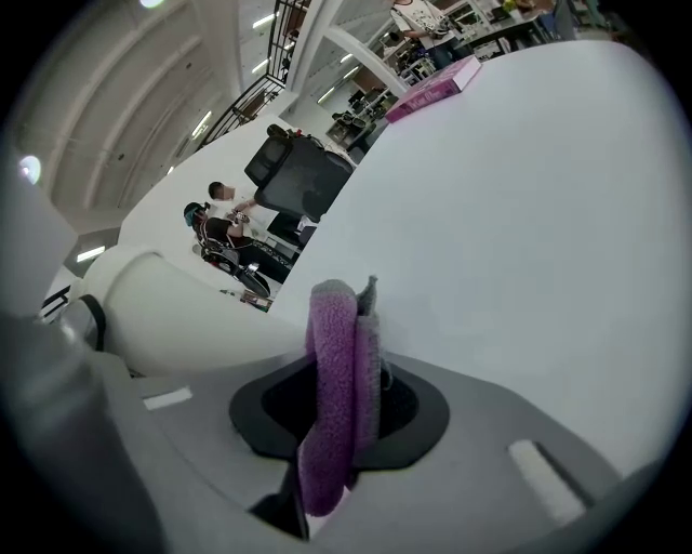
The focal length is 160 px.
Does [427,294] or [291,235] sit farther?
[291,235]

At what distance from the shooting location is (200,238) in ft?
4.217

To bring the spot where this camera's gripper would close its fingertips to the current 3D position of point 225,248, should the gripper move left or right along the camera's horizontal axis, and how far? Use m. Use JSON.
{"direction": "left", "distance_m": 1.141}

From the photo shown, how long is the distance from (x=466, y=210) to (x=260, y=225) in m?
3.007

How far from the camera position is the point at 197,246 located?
2.266 m

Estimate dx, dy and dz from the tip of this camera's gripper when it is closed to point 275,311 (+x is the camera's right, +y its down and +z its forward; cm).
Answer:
(-15.5, 4.1, 25.4)

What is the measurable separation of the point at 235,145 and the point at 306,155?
2547 millimetres

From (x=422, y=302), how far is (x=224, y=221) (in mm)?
1819

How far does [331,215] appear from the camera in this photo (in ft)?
1.167

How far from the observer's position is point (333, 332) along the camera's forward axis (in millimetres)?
73

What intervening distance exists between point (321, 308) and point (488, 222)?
12.3cm

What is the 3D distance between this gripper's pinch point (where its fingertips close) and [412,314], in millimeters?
60

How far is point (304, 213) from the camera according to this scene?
929 mm

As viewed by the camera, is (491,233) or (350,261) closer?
(491,233)

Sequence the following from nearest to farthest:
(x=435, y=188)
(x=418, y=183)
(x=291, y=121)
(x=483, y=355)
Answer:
(x=483, y=355)
(x=435, y=188)
(x=418, y=183)
(x=291, y=121)

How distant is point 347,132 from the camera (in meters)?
4.599

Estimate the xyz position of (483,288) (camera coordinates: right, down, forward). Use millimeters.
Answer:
(81, 10, 78)

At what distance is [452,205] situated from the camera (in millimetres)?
120

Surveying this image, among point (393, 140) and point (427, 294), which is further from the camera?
point (393, 140)

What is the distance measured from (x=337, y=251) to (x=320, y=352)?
0.629 feet

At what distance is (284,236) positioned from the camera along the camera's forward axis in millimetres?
2149

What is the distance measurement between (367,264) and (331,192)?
902mm

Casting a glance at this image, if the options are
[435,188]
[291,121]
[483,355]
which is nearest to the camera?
[483,355]

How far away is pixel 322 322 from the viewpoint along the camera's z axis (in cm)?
7.4

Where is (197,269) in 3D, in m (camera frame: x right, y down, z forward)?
(-2.699, -0.018, 2.404)

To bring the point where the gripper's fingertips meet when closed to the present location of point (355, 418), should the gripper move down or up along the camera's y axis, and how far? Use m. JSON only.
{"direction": "down", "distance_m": 0.022}

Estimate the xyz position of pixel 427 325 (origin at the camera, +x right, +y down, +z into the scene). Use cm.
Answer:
(5.4, 3.6, 9.8)
